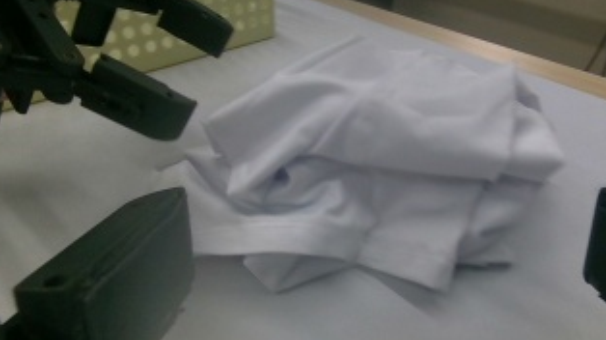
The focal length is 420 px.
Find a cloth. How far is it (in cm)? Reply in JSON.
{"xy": [394, 138], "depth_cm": 18.3}
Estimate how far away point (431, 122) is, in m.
0.18
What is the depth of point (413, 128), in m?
0.18
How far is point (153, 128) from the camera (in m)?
0.17
